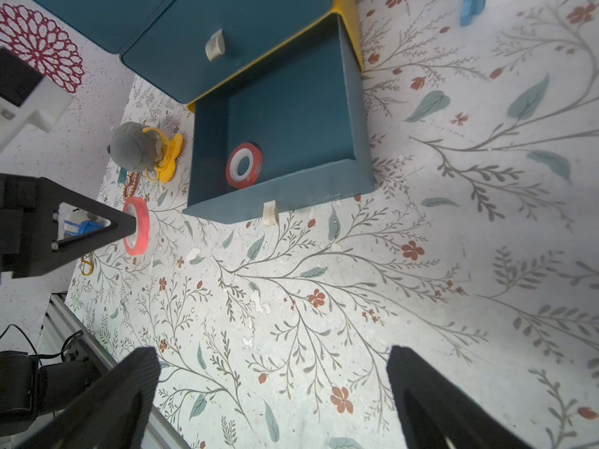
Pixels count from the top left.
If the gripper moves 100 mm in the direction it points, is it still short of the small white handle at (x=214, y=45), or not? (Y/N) Y
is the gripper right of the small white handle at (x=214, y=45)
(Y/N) Y
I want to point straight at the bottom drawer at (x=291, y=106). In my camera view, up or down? up
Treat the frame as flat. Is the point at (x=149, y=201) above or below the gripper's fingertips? above
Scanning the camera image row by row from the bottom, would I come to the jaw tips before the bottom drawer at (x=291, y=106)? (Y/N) Y
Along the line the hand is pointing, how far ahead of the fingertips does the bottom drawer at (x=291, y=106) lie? 260 mm
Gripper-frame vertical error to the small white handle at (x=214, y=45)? 115 mm up
